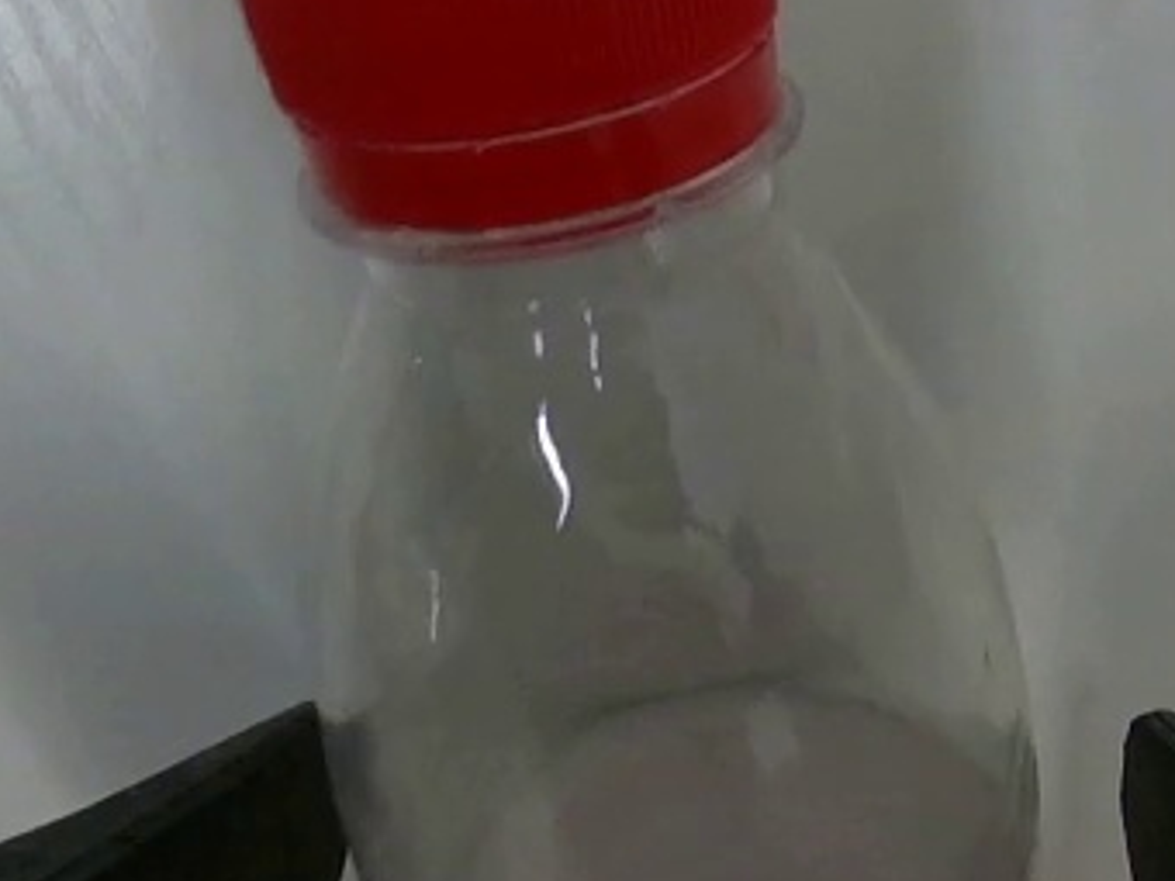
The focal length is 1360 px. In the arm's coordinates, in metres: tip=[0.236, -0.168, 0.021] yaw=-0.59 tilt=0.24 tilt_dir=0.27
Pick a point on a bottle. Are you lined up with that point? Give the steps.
Bottle: pixel (689, 768)
Where the gripper would land: (730, 734)
Error right in the picture ~ -0.006 m
Error up in the picture ~ 0.027 m, ignoring height (the point only appears below the landing spot because of the viewpoint)
Picture right, in the arm's axes = (cos(yaw), sin(yaw)) = (cos(-0.59), sin(-0.59)) = (0.831, -0.556)
Picture up, in the arm's axes = (-sin(yaw), cos(yaw)) = (0.556, 0.831)
Move = error right * picture right + error up * picture up = -0.006 * (0.831, -0.556) + 0.027 * (0.556, 0.831) = (0.010, 0.026) m
Target = tip + move = (0.236, -0.168) + (0.010, 0.026) = (0.246, -0.142) m
Length of the move = sqrt(0.010**2 + 0.026**2) = 0.028 m
Lined up (within 0.02 m)? 0.028 >= 0.02, so no
